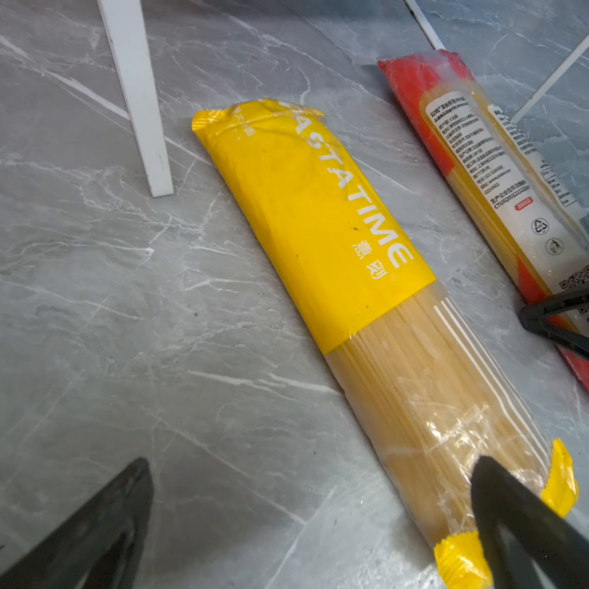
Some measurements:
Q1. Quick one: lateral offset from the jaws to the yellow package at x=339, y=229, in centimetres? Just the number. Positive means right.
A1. 1.2

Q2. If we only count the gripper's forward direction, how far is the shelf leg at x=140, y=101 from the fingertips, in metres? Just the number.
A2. 0.095

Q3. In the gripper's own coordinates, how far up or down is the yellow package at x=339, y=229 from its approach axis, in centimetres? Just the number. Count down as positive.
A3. -3.3

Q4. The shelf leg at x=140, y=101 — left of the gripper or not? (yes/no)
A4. yes

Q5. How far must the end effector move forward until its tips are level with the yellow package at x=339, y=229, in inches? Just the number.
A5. 4.5

